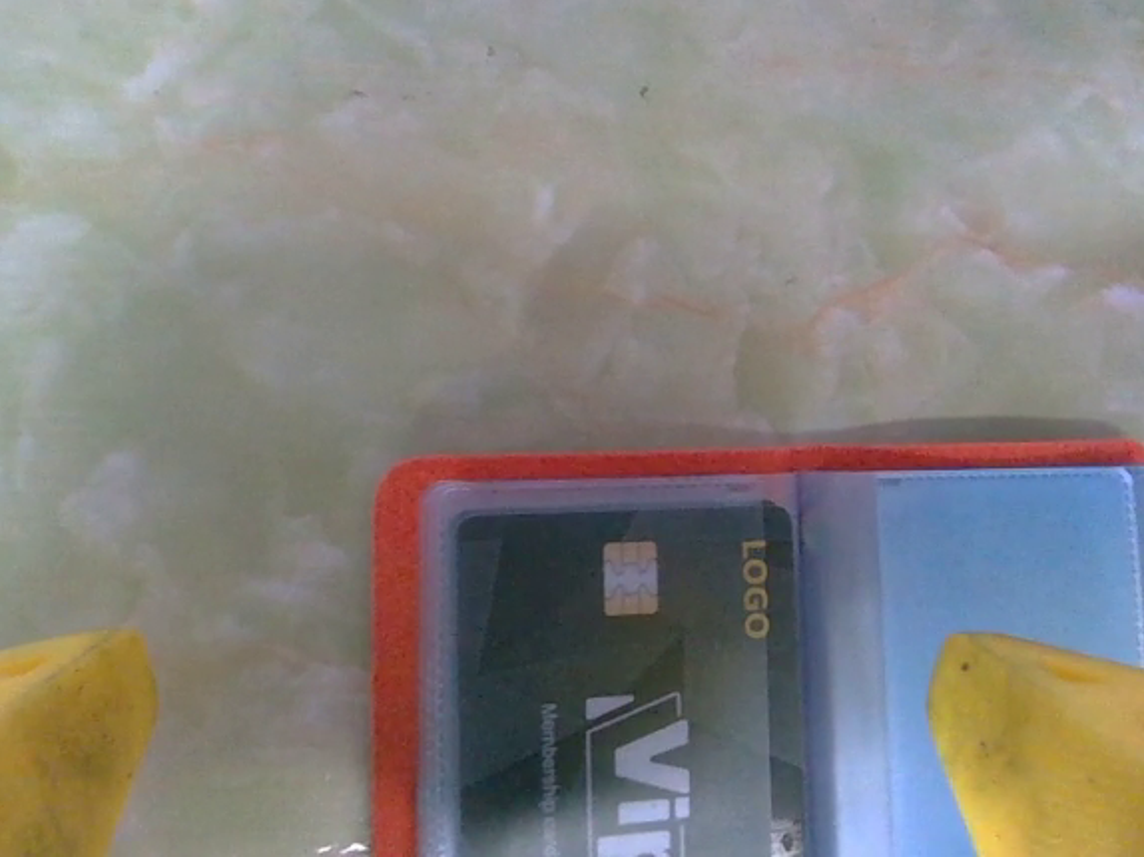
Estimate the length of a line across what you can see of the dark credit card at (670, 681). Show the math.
True size ≈ 5.3 cm
Endpoints: (458, 685), (797, 679)
Size in the image = √((797 − 458)² + (685 − 679)²) = 339 px
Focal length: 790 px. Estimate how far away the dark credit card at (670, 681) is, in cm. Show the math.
Distance = focal length × true size ÷ size in the image = 790 × 5.3 ÷ 339 = 12.4 cm
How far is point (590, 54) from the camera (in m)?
0.14
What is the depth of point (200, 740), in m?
0.12
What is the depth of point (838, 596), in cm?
13.1
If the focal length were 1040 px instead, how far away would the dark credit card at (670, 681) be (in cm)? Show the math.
Distance = focal length × true size ÷ size in the image = 1040 × 5.3 ÷ 339 = 16.3 cm
